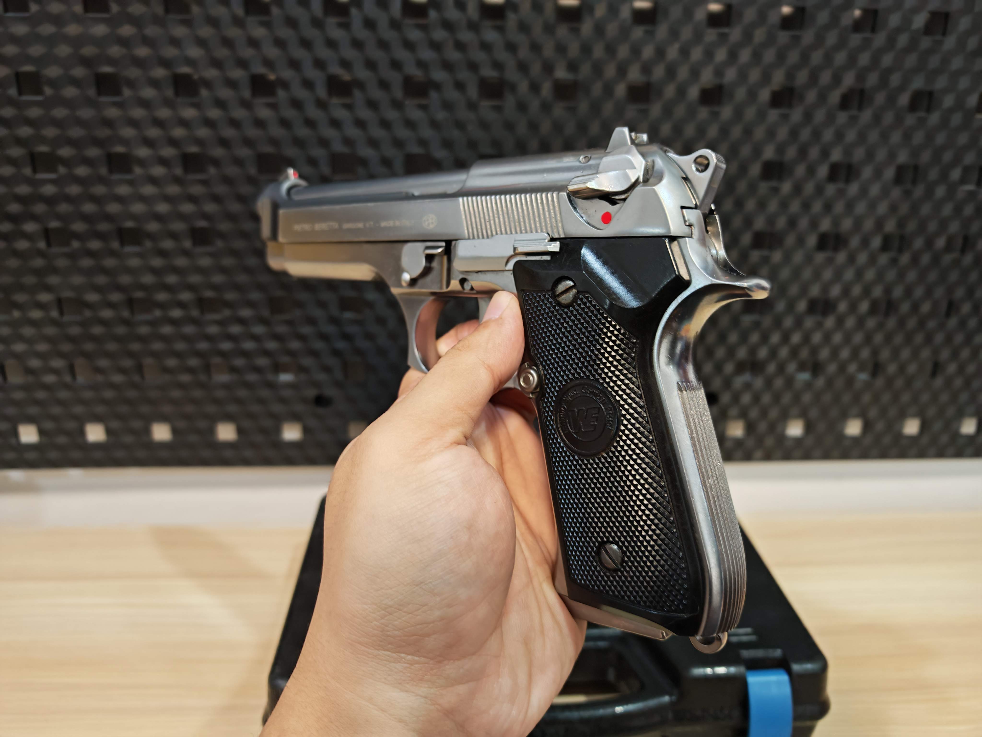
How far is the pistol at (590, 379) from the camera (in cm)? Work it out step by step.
Edges: (618, 126), (618, 628)
Actual size: about 17.9 cm
Size in the image = 628 - 126 = 502 px
Focal length: about 680 px
Distance = focal length * actual size / size in the image = 680 * 17.9 / 502 = 24.2 cm
